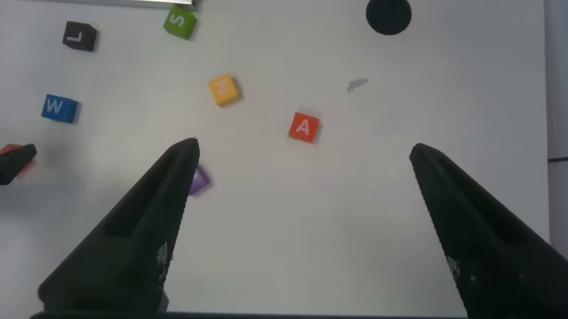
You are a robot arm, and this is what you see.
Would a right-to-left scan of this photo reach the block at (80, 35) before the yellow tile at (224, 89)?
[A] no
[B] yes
[A] no
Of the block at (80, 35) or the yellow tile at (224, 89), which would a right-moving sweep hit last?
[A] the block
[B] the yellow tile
[B] the yellow tile
